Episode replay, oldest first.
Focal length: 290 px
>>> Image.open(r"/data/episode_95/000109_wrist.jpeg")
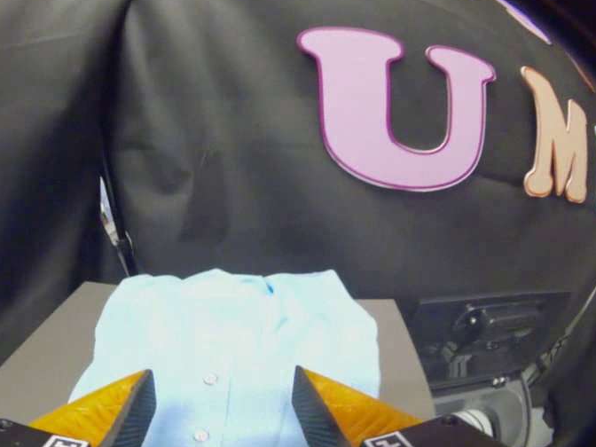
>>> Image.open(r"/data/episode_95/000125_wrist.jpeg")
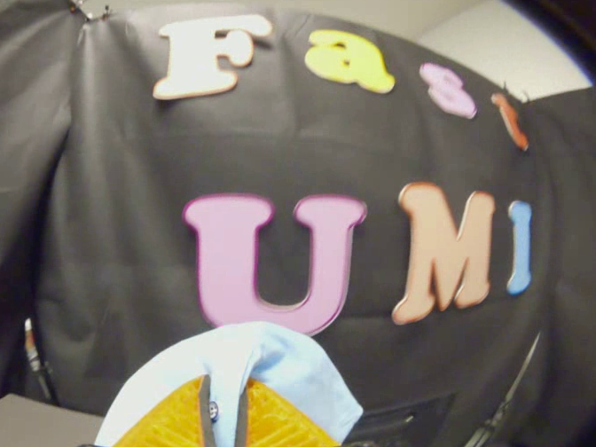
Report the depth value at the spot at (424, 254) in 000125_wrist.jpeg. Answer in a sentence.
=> Its depth is about 57.6 centimetres.
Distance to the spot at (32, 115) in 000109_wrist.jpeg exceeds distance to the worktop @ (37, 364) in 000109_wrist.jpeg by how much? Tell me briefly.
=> 6.0 centimetres.
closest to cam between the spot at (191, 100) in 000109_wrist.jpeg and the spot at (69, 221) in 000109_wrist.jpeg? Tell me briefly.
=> Looks like the spot at (69, 221) in 000109_wrist.jpeg.
